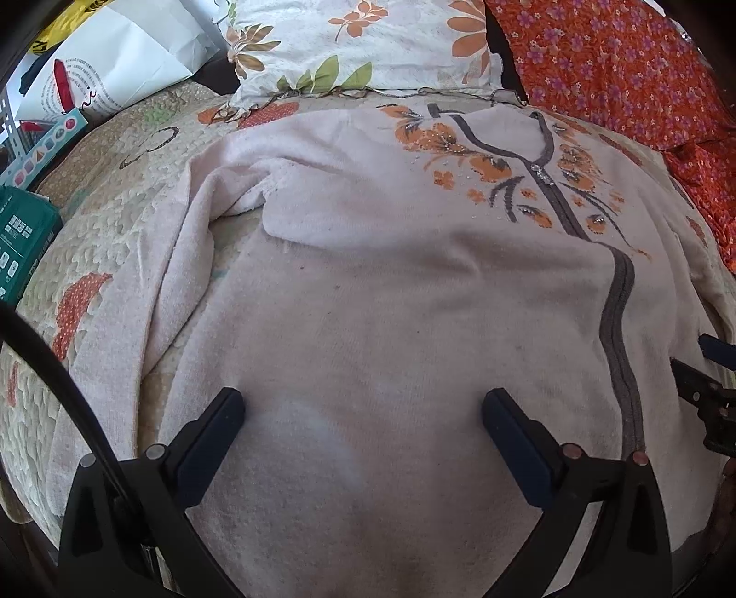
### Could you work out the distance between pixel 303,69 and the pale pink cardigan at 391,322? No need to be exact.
381 mm

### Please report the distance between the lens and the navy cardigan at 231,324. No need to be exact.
I can't spot any navy cardigan.

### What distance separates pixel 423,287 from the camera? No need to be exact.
135 mm

